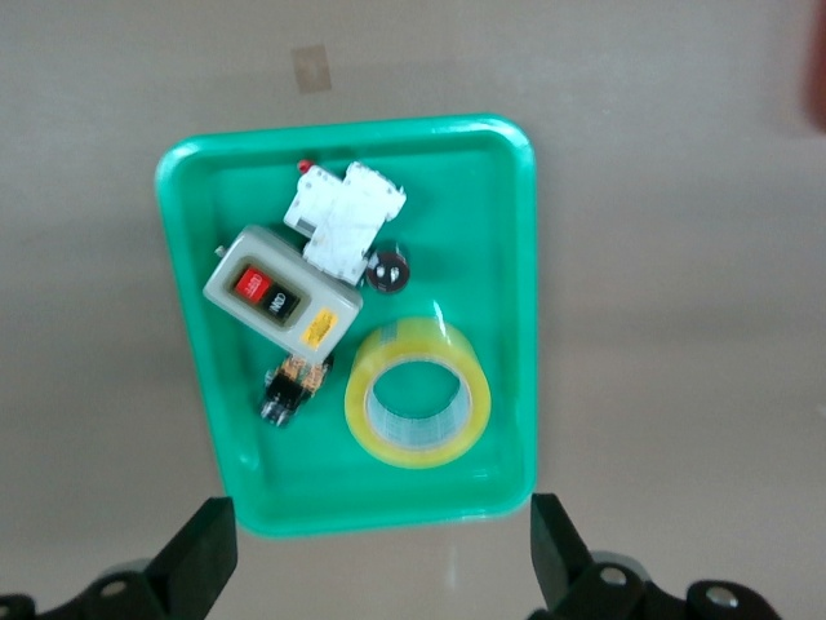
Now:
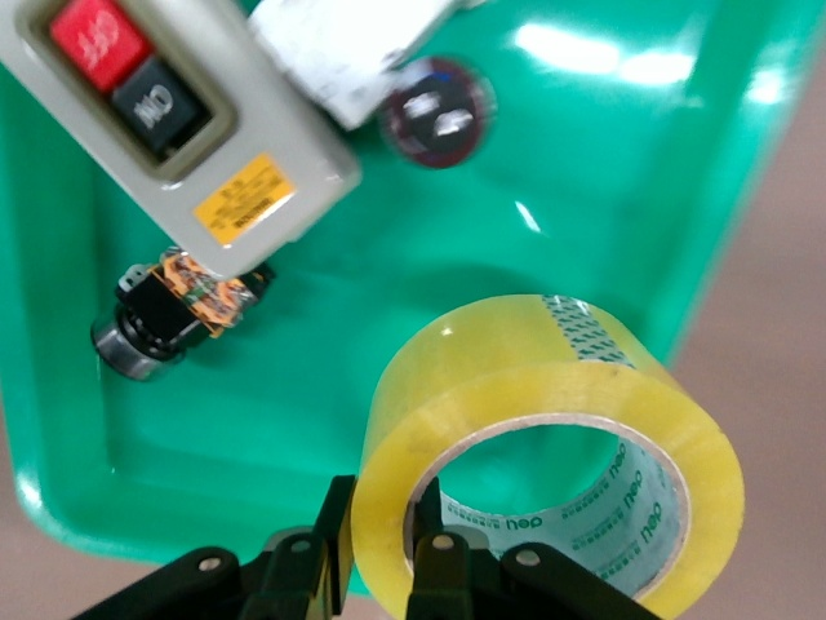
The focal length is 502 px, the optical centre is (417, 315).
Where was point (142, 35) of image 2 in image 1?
[269, 279]
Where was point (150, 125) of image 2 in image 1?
[277, 310]
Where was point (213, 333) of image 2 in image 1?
[312, 393]
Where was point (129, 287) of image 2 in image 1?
[269, 382]
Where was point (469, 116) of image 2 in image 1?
[401, 269]
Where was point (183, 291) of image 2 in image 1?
[295, 376]
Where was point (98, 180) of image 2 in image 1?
[240, 336]
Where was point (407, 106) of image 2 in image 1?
[376, 272]
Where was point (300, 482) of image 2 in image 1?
[376, 469]
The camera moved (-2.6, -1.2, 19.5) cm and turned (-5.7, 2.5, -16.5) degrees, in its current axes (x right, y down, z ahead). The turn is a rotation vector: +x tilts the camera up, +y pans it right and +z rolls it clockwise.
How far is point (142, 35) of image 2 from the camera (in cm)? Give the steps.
Match in image 1: (269, 279)
Lens distortion: small
With the camera's turn undone = (269, 279) rotated by (5.7, -2.5, 16.5) degrees = (267, 183)
Shift in y = 183 − 35 = 148 px
Pixels from centre = 183 − 315 = -132 px
Depth = (focal length × move down − pixels from centre × move ahead) / shift = (502 × (-1.2) − (-132) × 19.5) / 148 = (-602.4 − (-2574)) / 148 = 1971.6 / 148 = 13.3 cm
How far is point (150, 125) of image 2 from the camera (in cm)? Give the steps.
Match in image 1: (277, 310)
Lens distortion: small
With the camera's turn undone = (277, 310) rotated by (5.7, -2.5, 16.5) degrees = (266, 216)
Shift in x = 266 − 150 = 116 px
Pixels from centre = 266 − 417 = -151 px
Depth = (focal length × move right − pixels from centre × move ahead) / shift = (502 × (-2.6) − (-151) × 19.5) / 116 = (-1305.2 − (-2944.5)) / 116 = 1639.3 / 116 = 14.1 cm
